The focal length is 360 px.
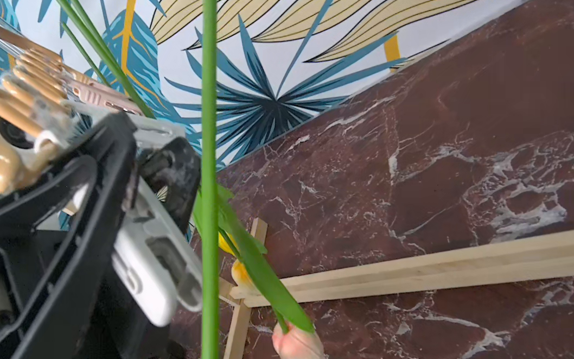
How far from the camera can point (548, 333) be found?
0.32 m

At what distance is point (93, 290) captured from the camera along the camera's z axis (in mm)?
95

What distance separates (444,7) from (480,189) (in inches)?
10.54

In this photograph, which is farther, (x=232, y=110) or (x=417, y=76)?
(x=232, y=110)

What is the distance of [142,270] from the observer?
93mm

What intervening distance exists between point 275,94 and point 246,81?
5.8 cm

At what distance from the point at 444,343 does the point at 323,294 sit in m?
0.13

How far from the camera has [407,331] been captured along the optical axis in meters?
0.38

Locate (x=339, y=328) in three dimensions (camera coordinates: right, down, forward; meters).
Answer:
(0.057, 0.162, 0.431)

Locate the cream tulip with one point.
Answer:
(208, 189)

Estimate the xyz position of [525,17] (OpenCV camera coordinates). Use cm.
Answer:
(25.4, -16.2, 50.8)

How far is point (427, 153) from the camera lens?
19.32 inches

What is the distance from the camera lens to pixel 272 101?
0.73m

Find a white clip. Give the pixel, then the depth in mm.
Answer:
[158, 269], 94 mm

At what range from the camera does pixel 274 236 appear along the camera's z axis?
603mm

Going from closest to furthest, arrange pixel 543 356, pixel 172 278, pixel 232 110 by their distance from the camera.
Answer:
pixel 172 278 < pixel 543 356 < pixel 232 110

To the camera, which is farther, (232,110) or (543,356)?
(232,110)

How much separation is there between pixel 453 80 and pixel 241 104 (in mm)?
366

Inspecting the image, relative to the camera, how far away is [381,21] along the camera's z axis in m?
0.60
